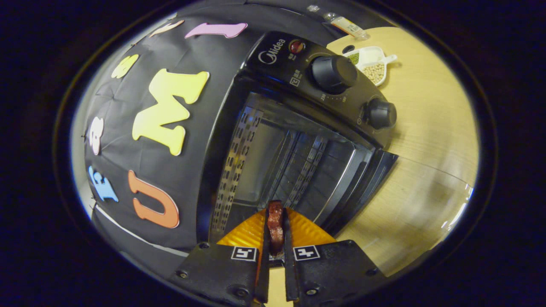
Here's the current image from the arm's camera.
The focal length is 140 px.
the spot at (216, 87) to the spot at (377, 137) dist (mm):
508
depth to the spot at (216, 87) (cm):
40.4
